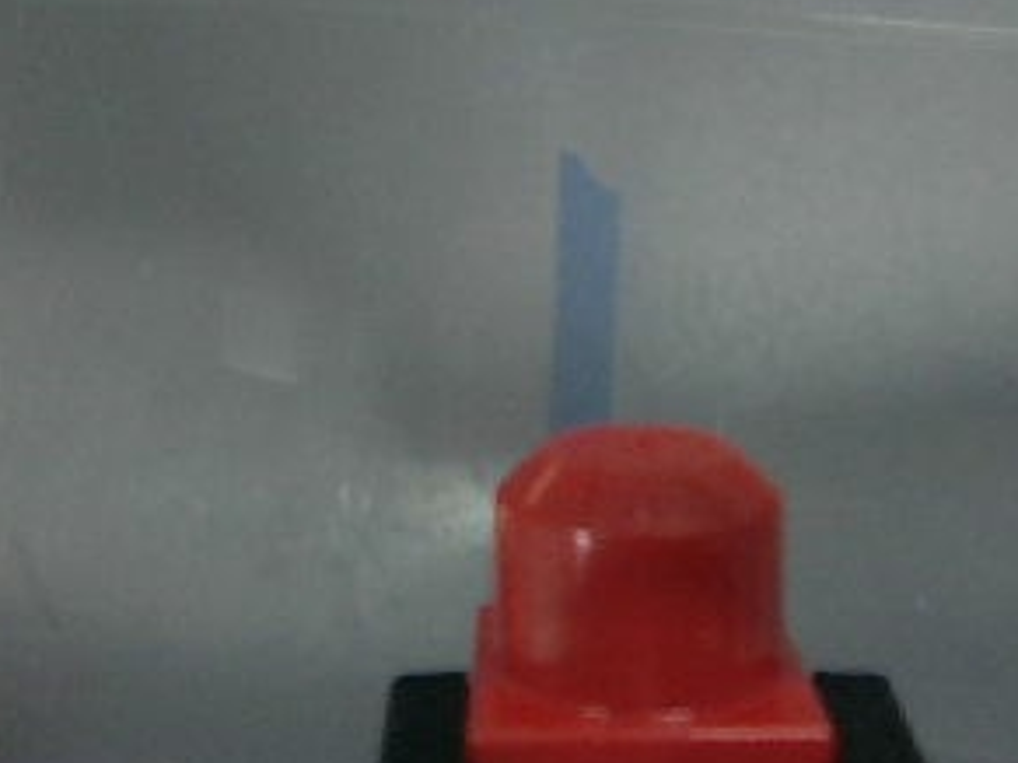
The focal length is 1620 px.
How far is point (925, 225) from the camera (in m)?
0.262
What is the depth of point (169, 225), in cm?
25.2
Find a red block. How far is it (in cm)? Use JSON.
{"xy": [648, 736], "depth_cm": 15.3}
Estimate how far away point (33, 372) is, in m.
0.251
